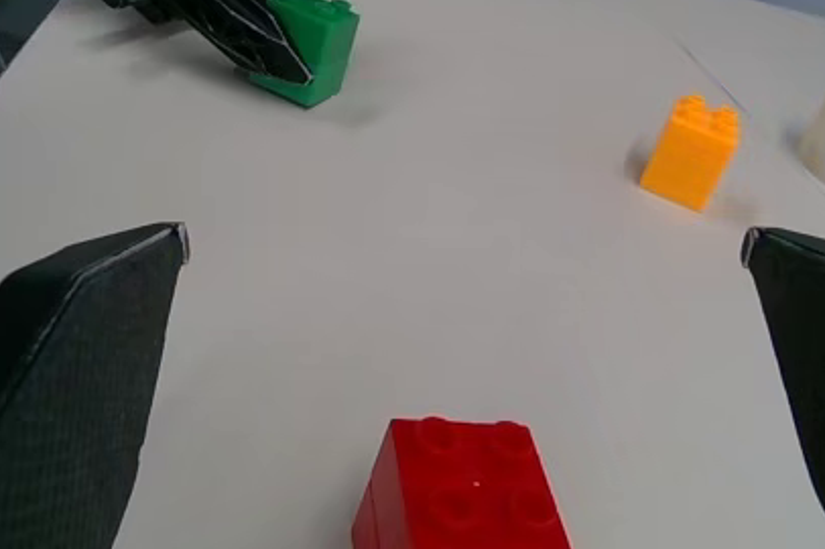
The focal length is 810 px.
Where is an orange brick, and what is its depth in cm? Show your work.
Position in the image: (697, 143)
Opposite edges: (670, 199), (714, 109)
Size in pixels = sqrt((714 - 670)**2 + (199 - 109)**2) = 100 px
Actual size ~ 4.7 cm
Distance = focal length * actual size / size in pixels = 810 * 4.7 / 100 = 38.1 cm
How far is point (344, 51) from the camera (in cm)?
35.4
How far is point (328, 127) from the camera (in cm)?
33.9
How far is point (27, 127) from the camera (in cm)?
28.0
